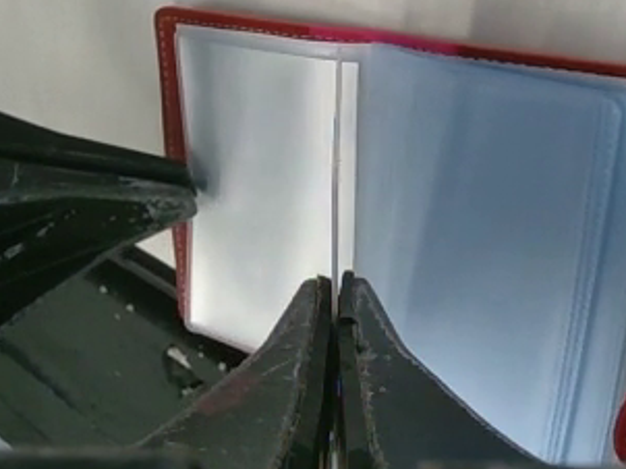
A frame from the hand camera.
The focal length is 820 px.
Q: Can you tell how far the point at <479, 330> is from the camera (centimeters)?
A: The camera is 19.3 centimeters from the point at <479, 330>.
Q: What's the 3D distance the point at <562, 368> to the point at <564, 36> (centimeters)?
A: roughly 7.3 centimeters
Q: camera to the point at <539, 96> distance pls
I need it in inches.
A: 6.6 inches, roughly.
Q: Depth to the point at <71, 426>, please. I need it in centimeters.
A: Roughly 34.5 centimeters.
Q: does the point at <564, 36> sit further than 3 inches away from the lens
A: Yep.
